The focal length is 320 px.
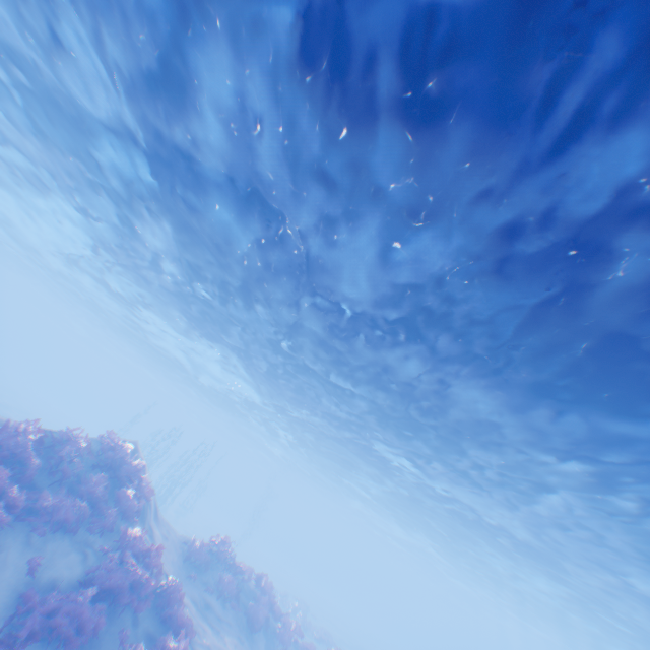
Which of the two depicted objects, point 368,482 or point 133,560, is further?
point 368,482

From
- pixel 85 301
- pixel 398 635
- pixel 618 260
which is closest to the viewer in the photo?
pixel 618 260

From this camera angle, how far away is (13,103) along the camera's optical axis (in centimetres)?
1443

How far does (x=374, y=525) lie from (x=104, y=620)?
177 feet

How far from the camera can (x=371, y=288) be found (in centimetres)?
1117

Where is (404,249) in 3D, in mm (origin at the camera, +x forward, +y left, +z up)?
(9195, -2256, 2141)

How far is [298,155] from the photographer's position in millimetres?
8750

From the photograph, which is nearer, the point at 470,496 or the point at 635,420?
the point at 635,420

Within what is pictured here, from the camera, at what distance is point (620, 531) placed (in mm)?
14445

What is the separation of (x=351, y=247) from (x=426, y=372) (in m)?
6.18

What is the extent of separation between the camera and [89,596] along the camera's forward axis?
9055 mm

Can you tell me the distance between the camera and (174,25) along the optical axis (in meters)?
7.87

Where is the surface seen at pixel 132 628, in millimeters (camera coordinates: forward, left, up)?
(9680, 5732, -9029)

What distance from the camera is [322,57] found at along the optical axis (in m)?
6.70

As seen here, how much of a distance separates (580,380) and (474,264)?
4815 mm

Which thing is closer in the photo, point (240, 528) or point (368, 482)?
point (368, 482)

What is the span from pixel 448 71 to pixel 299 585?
200 feet

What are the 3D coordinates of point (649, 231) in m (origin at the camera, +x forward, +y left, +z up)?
(6.00, -5.99, 1.73)

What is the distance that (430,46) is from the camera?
569 cm

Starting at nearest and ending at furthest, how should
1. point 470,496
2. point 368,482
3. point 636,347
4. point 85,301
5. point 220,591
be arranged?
point 636,347 → point 220,591 → point 470,496 → point 368,482 → point 85,301

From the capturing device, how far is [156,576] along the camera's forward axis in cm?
1147

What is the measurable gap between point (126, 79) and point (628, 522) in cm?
2474

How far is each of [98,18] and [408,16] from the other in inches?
348
